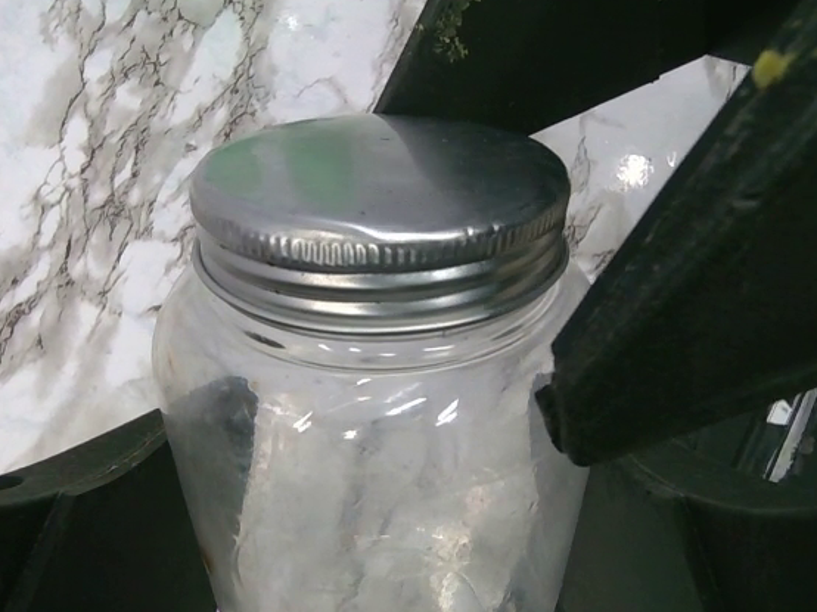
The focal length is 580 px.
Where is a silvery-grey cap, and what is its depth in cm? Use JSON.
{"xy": [362, 223], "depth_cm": 6.1}
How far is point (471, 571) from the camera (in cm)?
7.8
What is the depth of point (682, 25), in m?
0.120
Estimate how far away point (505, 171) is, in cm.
7.7
